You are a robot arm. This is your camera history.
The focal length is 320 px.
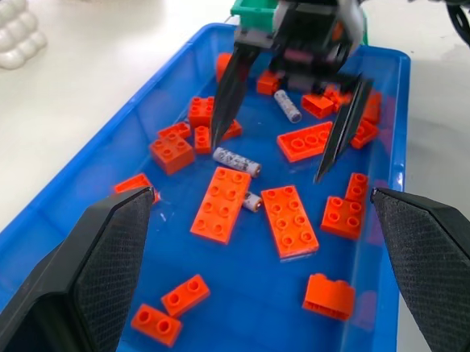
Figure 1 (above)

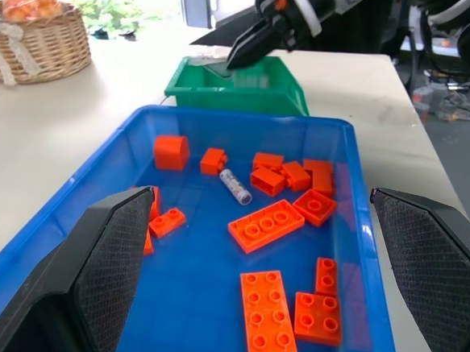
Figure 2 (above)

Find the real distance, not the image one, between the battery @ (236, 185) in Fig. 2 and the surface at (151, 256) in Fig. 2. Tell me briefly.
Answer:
approx 0.100 metres
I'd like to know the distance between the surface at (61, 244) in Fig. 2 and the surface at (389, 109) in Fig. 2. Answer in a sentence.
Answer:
It's about 0.509 metres.
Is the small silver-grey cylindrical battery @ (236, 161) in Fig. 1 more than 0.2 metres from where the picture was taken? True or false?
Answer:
true
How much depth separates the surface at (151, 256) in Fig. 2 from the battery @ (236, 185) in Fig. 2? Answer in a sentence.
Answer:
The battery @ (236, 185) in Fig. 2 sits 0.049 metres further back.
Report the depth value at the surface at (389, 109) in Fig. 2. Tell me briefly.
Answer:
Around 0.480 metres.
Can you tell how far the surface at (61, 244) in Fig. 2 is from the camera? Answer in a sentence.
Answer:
It's roughly 0.065 metres from the lens.
